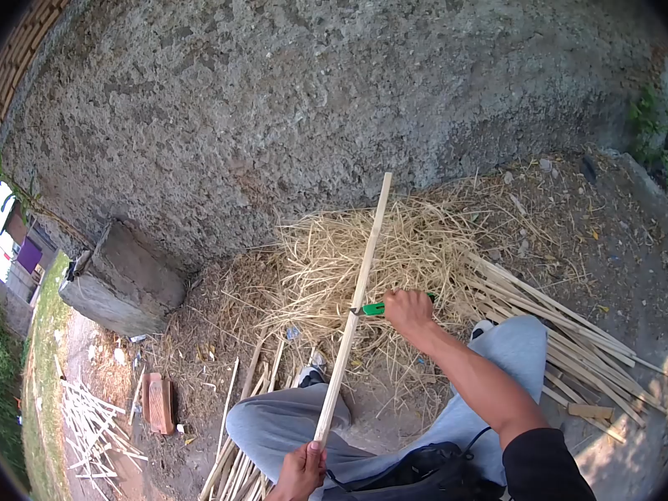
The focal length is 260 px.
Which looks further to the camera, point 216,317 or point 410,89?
point 216,317

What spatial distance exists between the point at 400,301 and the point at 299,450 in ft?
1.026

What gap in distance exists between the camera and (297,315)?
0.874m

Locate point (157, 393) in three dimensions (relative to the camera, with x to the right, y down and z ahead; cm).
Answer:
(-90.0, 72.5, 93.1)

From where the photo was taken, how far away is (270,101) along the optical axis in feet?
2.260

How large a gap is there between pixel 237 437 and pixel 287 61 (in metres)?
0.940

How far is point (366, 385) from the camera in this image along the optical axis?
2.599ft

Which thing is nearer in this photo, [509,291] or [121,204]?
[509,291]

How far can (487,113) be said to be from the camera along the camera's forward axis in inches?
31.12

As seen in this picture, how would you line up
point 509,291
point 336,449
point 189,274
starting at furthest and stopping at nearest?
point 189,274 > point 509,291 > point 336,449

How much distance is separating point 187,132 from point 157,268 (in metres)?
0.709

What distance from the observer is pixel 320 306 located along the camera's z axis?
33.09 inches

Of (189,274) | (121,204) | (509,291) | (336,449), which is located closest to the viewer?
(336,449)

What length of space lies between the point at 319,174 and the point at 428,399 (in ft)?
2.900

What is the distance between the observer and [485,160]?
38.94 inches

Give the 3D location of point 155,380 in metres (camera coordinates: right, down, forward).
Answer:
(-0.928, 0.673, 0.972)

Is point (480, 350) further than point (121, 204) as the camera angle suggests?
No

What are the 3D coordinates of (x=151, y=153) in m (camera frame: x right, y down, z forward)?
(-0.658, -0.349, 0.710)

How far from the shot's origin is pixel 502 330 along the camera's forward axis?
368mm

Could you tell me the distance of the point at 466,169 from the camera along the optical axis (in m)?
1.019

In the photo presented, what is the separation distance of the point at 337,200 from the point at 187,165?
619 millimetres

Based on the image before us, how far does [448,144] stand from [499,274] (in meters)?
0.546

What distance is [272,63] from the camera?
59.8 centimetres
